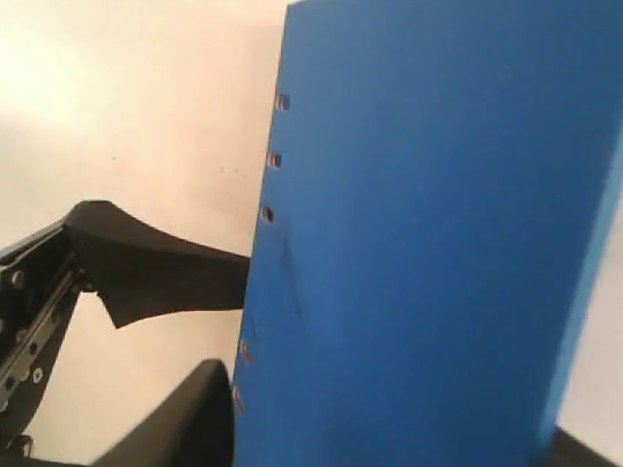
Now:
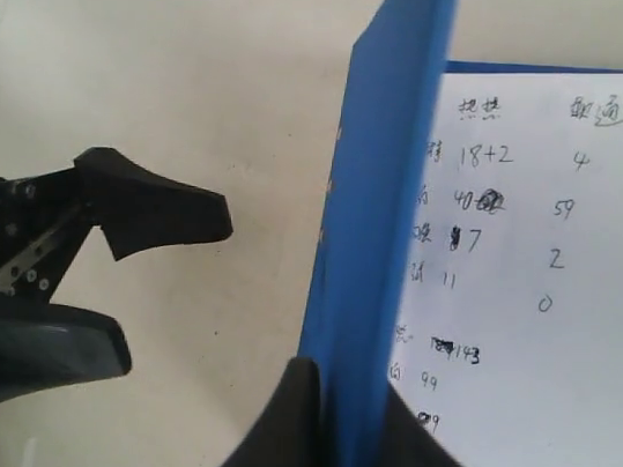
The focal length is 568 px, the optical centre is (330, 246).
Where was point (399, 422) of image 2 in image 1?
on the gripper
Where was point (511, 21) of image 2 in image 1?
out of view
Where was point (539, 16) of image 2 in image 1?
out of view
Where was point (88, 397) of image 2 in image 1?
[102, 441]
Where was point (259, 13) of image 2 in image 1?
out of view
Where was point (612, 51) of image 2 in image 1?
out of view
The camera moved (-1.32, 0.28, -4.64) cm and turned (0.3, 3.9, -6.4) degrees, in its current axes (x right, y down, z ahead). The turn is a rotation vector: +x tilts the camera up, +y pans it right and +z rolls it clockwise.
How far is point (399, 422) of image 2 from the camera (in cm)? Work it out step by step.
Match in image 1: it moves with the camera, so can't triangulate
Depth: about 8.5 cm
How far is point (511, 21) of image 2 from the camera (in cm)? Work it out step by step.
Match in image 1: out of view, so can't triangulate
Depth: about 20.0 cm
